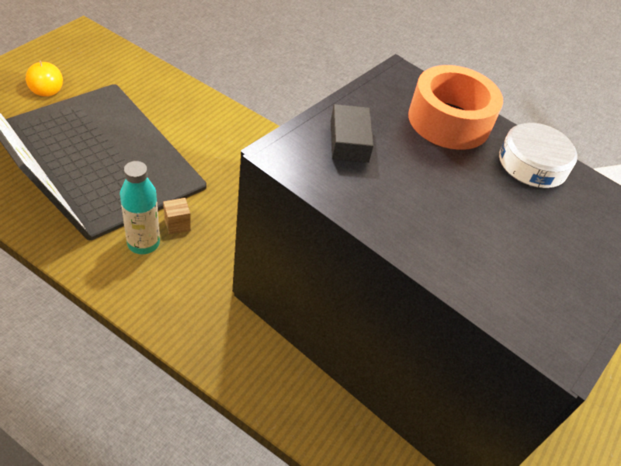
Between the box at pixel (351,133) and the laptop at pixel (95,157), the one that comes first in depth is the box.
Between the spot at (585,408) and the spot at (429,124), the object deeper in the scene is the spot at (585,408).
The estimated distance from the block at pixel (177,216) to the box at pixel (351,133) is 36 centimeters.
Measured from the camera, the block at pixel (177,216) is 97 centimeters away.
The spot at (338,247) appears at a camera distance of 70 centimeters.
